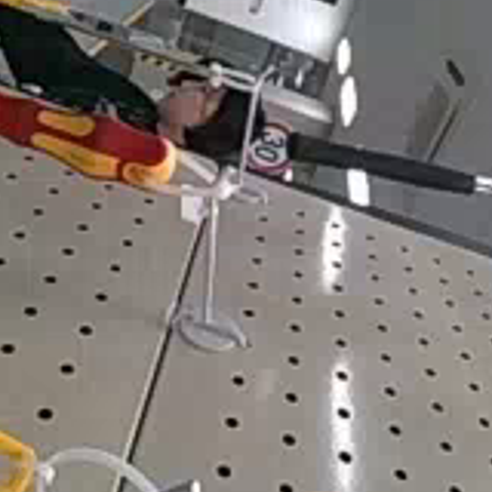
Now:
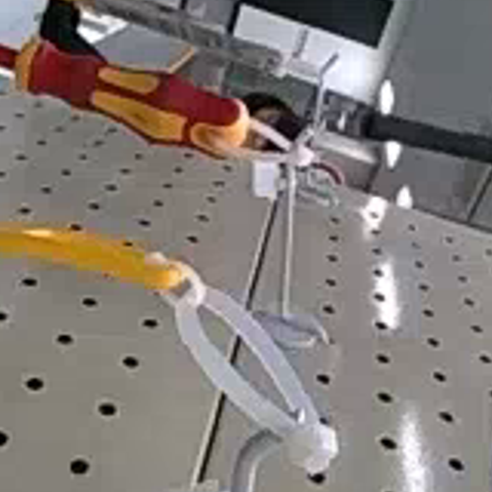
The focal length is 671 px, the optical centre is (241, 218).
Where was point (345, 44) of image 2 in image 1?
[304, 0]
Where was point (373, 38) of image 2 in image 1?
out of view
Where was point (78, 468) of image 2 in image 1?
hidden
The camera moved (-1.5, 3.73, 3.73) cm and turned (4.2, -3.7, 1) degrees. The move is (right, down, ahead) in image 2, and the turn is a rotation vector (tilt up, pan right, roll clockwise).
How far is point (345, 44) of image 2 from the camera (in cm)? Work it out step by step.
Match in image 1: (304, 0)
Lens distortion: small
Without the rotation = (304, 0) rotated by (-4.2, 3.7, -1) degrees = (343, 50)
Shift in y = 50 - 44 = 6 px, too small to triangulate
Depth by eye ≈ 516.4 cm
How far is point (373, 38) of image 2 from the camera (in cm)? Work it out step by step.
Match in image 1: out of view, so can't triangulate
Depth by eye ≈ 507.9 cm
